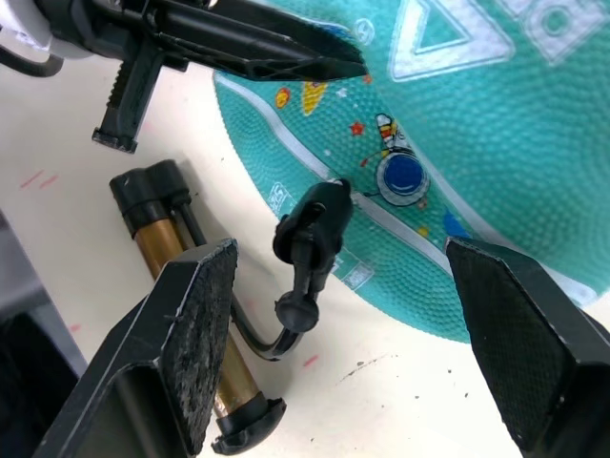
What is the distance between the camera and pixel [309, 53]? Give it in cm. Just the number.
11.8

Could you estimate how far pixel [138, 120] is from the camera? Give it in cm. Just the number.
14.3

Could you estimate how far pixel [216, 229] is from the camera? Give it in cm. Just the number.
26.5

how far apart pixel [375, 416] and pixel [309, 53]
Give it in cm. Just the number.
21.4

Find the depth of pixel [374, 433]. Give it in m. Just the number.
0.233

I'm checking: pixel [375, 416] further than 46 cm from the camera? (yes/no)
no

